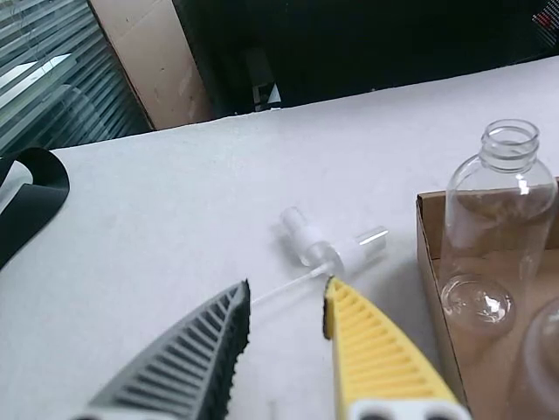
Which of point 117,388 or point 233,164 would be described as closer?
point 117,388

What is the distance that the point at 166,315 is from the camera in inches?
10.96

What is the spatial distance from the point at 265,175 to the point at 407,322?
0.644 ft

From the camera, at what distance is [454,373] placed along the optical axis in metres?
0.172

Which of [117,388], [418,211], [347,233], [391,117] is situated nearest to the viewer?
[117,388]

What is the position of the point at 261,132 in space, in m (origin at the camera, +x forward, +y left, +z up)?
(0.439, 0.020, 0.087)

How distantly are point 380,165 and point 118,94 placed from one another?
97.0 centimetres

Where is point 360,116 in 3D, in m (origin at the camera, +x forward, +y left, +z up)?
(0.417, -0.085, 0.099)

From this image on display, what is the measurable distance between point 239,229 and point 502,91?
294 millimetres

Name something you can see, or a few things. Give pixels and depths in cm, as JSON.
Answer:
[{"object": "bottle", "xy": [500, 201], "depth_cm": 16.4}]

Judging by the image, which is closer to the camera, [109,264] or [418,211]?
[418,211]

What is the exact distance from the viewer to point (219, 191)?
1.232 ft

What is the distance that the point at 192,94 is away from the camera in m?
1.325

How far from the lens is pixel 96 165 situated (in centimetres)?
46.9

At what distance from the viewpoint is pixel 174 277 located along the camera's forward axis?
305 millimetres

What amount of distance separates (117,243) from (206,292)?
0.116 meters

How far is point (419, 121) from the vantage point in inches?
15.19

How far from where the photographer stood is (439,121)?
0.378 metres
